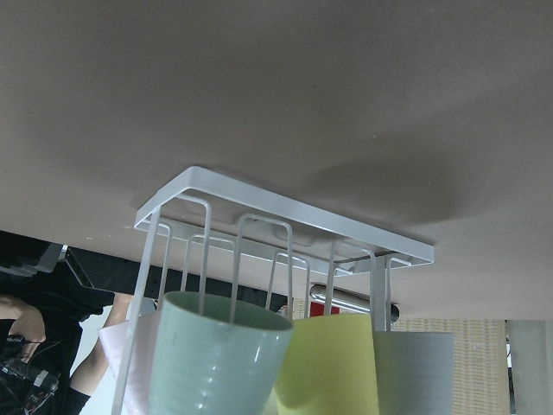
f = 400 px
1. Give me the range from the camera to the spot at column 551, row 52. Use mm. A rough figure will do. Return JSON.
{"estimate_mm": 129}
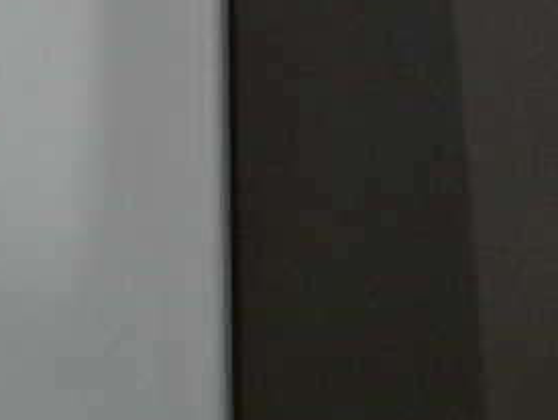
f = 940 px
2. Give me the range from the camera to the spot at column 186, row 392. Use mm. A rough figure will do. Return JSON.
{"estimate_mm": 173}
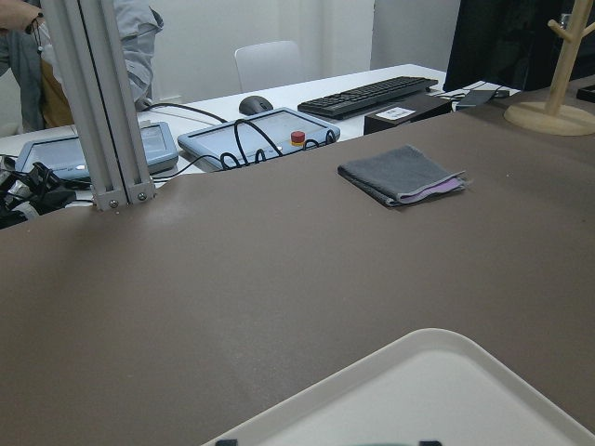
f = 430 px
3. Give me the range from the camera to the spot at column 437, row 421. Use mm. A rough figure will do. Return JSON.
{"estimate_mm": 275}
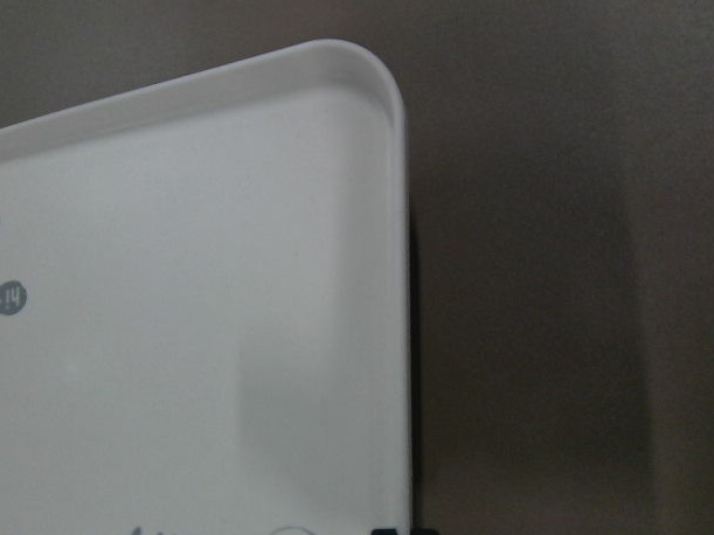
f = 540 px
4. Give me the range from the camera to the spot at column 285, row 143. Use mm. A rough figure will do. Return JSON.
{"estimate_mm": 211}
